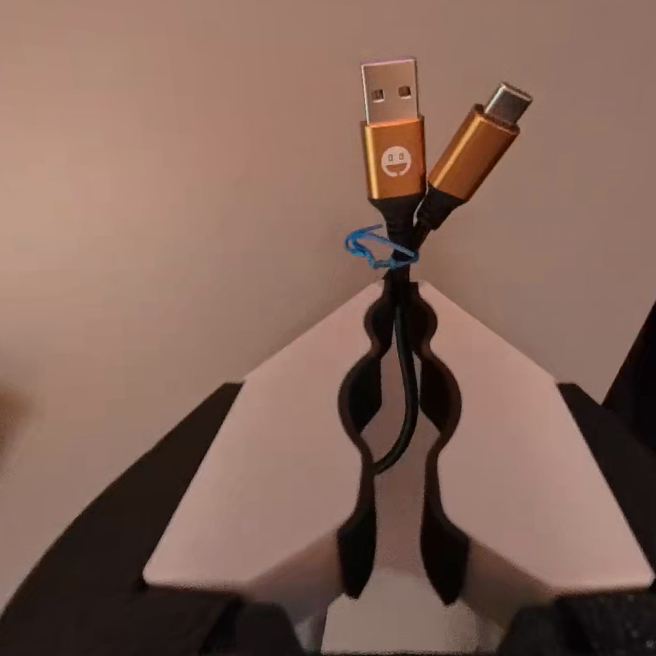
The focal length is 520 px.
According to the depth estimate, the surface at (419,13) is 0.25 m from the camera.
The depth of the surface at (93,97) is 0.23 m.
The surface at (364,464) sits 0.08 m from the camera.
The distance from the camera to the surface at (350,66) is 0.25 m.
